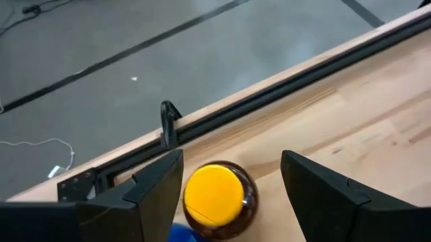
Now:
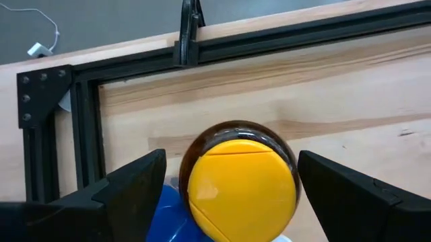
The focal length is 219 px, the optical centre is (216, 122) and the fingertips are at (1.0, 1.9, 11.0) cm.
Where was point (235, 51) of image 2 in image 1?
[202, 128]
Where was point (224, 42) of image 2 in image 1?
[194, 125]
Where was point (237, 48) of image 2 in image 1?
[203, 126]
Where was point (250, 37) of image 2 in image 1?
[209, 117]
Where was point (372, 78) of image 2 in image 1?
[299, 120]
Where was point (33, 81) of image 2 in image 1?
[68, 185]
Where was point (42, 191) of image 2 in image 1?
out of view
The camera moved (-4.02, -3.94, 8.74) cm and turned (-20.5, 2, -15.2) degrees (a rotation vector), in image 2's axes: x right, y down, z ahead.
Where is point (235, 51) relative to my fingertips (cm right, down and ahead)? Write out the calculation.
In image 1: (202, 128)
Lens distortion: small
Without the rotation = (202, 128) rotated by (20.5, -2, 15.2) degrees = (203, 42)
Parallax in x = 203 - 235 = -32 px
Pixels from centre = 203 - 216 = -13 px
Depth = (focal length * move right - pixels from centre * move ahead) / parallax = (219 * (-4.02) - (-13) * 8.74) / (-32) = (-880.38 - (-113.62)) / (-32) = -766.76 / (-32) = 24.0 cm
Right of the camera = (x - centre x) * depth / focal length = (235 - 216) * 24.0 / 219 = 2.1 cm
Down from the camera = (y - centre y) * depth / focal length = (51 - 122) * 24.0 / 219 = -7.8 cm
Offset = (right, down, depth) - fingertips = (2.1, -7.8, 24.0) - (1.0, 1.9, 11.0) = (1.1, -9.7, 13.0) cm
Would closing now pinch that exact spot? no
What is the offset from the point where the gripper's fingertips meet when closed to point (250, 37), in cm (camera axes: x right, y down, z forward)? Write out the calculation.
In image 1: (209, 117)
Lens distortion: small
Without the rotation = (209, 117) rotated by (20.5, -2, 15.2) degrees = (213, 32)
Parallax in x = 213 - 250 = -37 px
Pixels from centre = 213 - 216 = -3 px
Depth = (focal length * move right - pixels from centre * move ahead) / parallax = (219 * (-4.02) - (-3) * 8.74) / (-37) = (-880.38 - (-26.22)) / (-37) = -854.16 / (-37) = 23.1 cm
Right of the camera = (x - centre x) * depth / focal length = (250 - 216) * 23.1 / 219 = 3.6 cm
Down from the camera = (y - centre y) * depth / focal length = (37 - 122) * 23.1 / 219 = -9.0 cm
Offset = (right, down, depth) - fingertips = (3.6, -9.0, 23.1) - (1.0, 1.9, 11.0) = (2.6, -10.9, 12.1) cm
Would closing now pinch that exact spot? no
